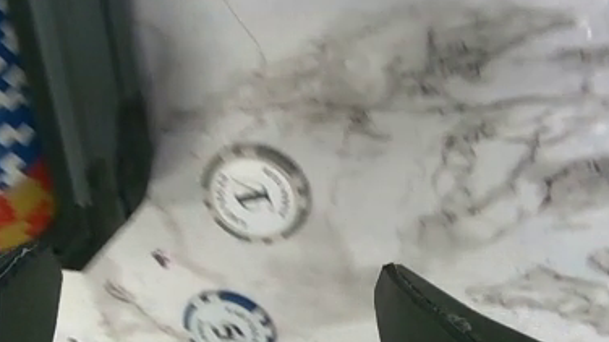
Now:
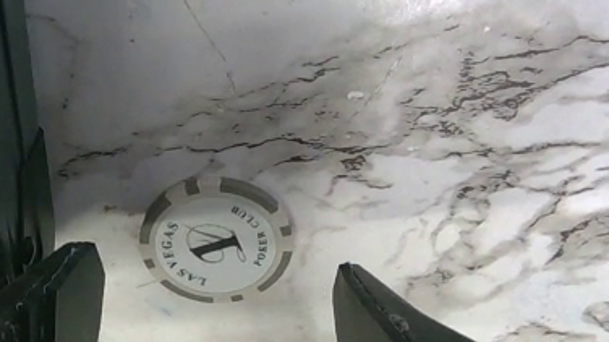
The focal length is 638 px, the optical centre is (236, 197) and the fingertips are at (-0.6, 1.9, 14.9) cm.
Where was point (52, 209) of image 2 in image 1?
[152, 152]
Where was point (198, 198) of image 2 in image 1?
[239, 157]
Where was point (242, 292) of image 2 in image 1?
[271, 236]
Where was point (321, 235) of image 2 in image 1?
[344, 180]
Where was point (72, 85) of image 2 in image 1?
[164, 65]
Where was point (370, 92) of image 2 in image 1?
[361, 62]
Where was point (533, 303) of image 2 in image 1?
[536, 248]
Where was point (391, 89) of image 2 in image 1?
[376, 59]
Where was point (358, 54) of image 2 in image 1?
[347, 35]
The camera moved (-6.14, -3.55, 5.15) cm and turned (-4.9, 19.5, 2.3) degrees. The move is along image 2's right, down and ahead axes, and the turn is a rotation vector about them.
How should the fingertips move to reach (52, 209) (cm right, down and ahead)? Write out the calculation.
In image 1: (152, 152)
Lens distortion: small
Corrected for the turn = (152, 152) rotated by (4.9, -19.5, -2.3) degrees = (-95, 96)
Shift in x = -95 - 52 = -147 px
Pixels from centre = -95 - 236 = -331 px
Depth = (focal length × move right - pixels from centre × move ahead) / shift = (638 × (-6.14) - (-331) × 5.15) / (-147) = (-3917.32 - (-1704.65)) / (-147) = -2212.67 / (-147) = 15.1 cm
Right of the camera = (x - centre x) × depth / focal length = (52 - 236) × 15.1 / 638 = -4.4 cm
Down from the camera = (y - centre y) × depth / focal length = (209 - 197) × 15.1 / 638 = 0.3 cm
From the fingertips = (right, down, depth) - fingertips = (-4.4, 0.3, 15.1) - (-0.6, 1.9, 14.9) = (-3.8, -1.6, 0.2) cm
Is that point where the fingertips would close? maybe
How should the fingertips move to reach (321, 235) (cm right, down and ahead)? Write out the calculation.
In image 1: (344, 180)
Lens distortion: small
Corrected for the turn = (344, 180) rotated by (4.9, -19.5, -2.3) degrees = (123, 125)
Shift in x = 123 - 321 = -198 px
Pixels from centre = 123 - 236 = -113 px
Depth = (focal length × move right - pixels from centre × move ahead) / shift = (638 × (-6.14) - (-113) × 5.15) / (-198) = (-3917.32 - (-581.95)) / (-198) = -3335.37 / (-198) = 16.8 cm
Right of the camera = (x - centre x) × depth / focal length = (321 - 236) × 16.8 / 638 = 2.2 cm
Down from the camera = (y - centre y) × depth / focal length = (235 - 197) × 16.8 / 638 = 1.0 cm
From the fingertips = (right, down, depth) - fingertips = (2.2, 1.0, 16.8) - (-0.6, 1.9, 14.9) = (2.8, -0.9, 1.9) cm
Is that point where the fingertips would close? no
